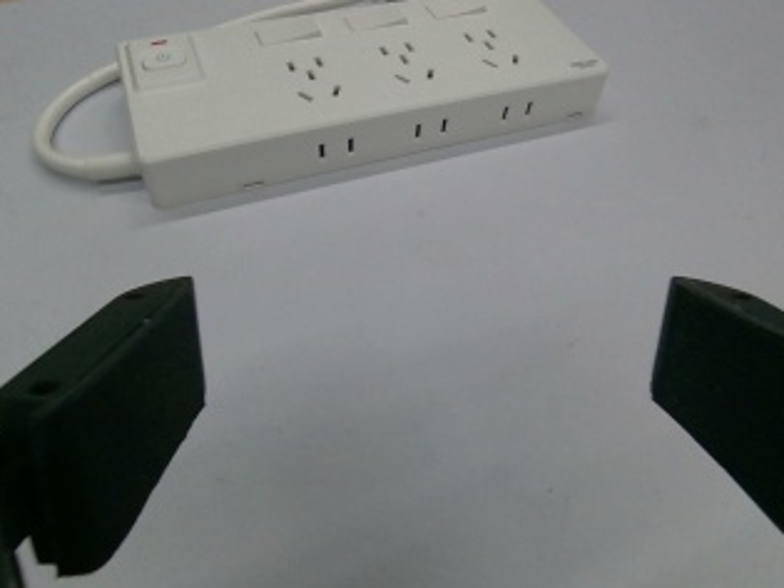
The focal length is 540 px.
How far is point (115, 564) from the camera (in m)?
0.144
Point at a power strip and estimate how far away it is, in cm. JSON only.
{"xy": [282, 100], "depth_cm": 22.3}
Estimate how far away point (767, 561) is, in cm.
15.2
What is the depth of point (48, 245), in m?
0.203
